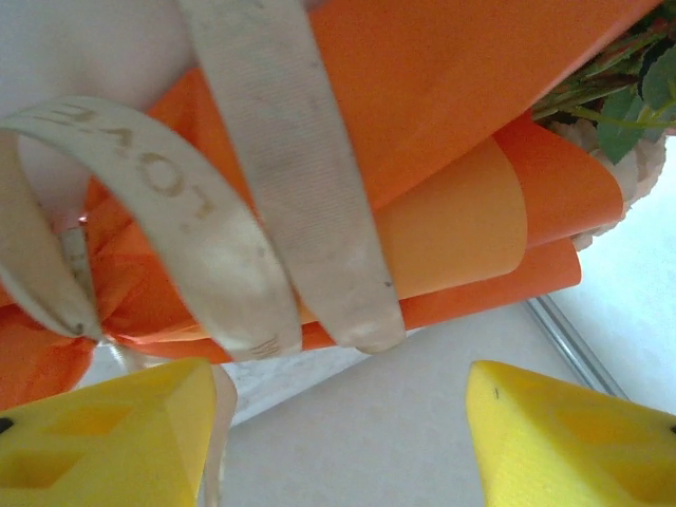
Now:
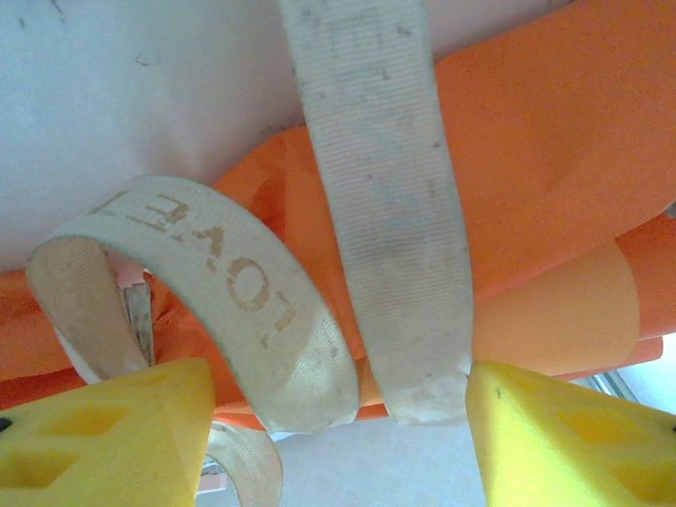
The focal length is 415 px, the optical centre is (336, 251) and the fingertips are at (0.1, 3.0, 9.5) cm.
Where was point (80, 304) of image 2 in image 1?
[10, 234]
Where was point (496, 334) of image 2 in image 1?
[404, 243]
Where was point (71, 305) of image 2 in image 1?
[1, 233]
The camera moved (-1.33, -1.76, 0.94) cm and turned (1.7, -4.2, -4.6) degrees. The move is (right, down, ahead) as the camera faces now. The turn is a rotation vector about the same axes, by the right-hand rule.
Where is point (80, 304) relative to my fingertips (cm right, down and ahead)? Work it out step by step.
Same point in image 1: (10, 234)
Lens distortion: small
With the camera's turn undone = (10, 234) rotated by (-1.7, 4.2, 4.6) degrees = (59, 223)
Parallax in y = 223 - 304 = -81 px
Pixels from centre = 223 - 251 = -28 px
Depth = (focal length * move down - pixels from centre * move ahead) / parallax = (415 * (-1.76) - (-28) * 0.94) / (-81) = (-730.4 - (-26.32)) / (-81) = -704.08 / (-81) = 8.7 cm
Right of the camera = (x - centre x) * depth / focal length = (80 - 336) * 8.7 / 415 = -5.4 cm
Down from the camera = (y - centre y) * depth / focal length = (304 - 251) * 8.7 / 415 = 1.1 cm
Offset = (right, down, depth) - fingertips = (-5.4, 1.1, 8.7) - (0.1, 3.0, 9.5) = (-5.5, -1.9, -0.8) cm
Is that point where the fingertips would close? no
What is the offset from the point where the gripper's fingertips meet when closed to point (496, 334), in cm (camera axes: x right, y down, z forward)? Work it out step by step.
Same point in image 1: (404, 243)
Lens distortion: small
With the camera's turn undone = (404, 243) rotated by (-1.7, 4.2, 4.6) degrees = (436, 262)
Parallax in y = 262 - 334 = -72 px
Pixels from centre = 262 - 251 = 11 px
Depth = (focal length * move down - pixels from centre * move ahead) / parallax = (415 * (-1.76) - 11 * 0.94) / (-72) = (-730.4 - 10.34) / (-72) = -740.74 / (-72) = 10.3 cm
Right of the camera = (x - centre x) * depth / focal length = (496 - 336) * 10.3 / 415 = 4.0 cm
Down from the camera = (y - centre y) * depth / focal length = (334 - 251) * 10.3 / 415 = 2.1 cm
Offset = (right, down, depth) - fingertips = (4.0, 2.1, 10.3) - (0.1, 3.0, 9.5) = (3.9, -0.9, 0.8) cm
Is that point where the fingertips would close? maybe
